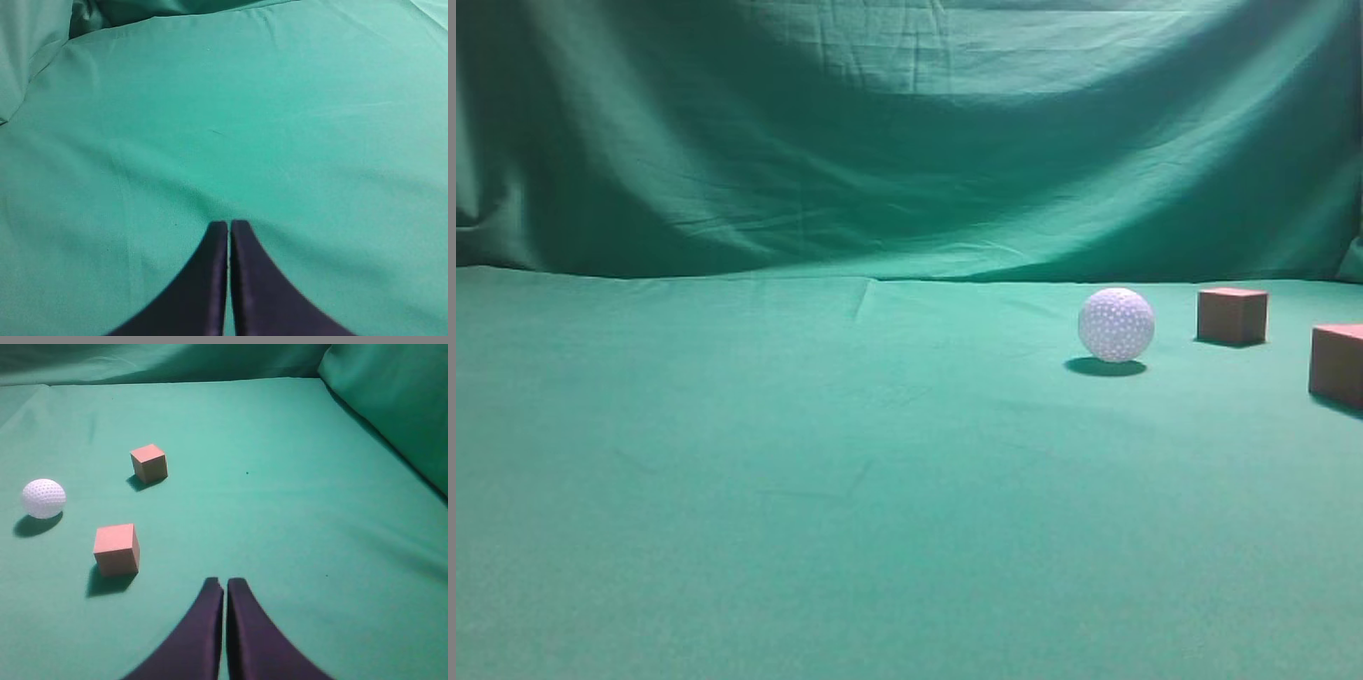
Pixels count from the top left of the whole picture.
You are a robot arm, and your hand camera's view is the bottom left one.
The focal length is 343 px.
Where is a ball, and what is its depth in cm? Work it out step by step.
Position in the image: (43, 498)
Opposite edges: (39, 479), (48, 518)
Span in the image = √((48 − 39)² + (518 − 479)²) = 40 px
True span ≈ 3.7 cm
Distance from the camera = focal length × true span ÷ span in the image = 343 × 3.7 ÷ 40 = 31.7 cm
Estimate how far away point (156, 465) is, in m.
0.357
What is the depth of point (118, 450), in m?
0.422
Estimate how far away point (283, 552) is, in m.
0.283
